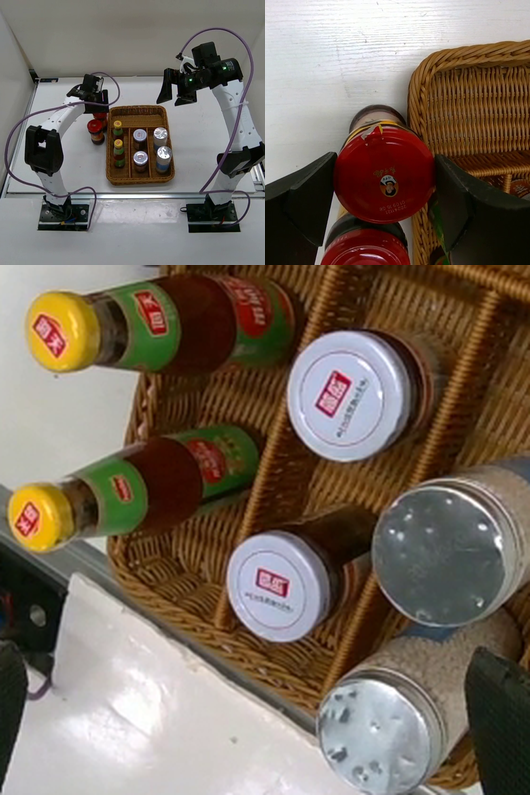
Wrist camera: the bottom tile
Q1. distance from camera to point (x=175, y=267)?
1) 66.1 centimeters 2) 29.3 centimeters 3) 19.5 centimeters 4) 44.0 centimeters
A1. 4

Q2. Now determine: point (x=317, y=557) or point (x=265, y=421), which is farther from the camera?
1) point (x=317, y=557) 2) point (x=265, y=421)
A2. 2

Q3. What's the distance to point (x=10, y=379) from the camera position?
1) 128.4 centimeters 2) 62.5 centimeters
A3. 2

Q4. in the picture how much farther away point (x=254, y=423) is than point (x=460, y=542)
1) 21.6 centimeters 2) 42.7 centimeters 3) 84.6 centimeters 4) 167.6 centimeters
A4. 1

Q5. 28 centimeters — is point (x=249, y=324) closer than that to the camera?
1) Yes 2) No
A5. 2

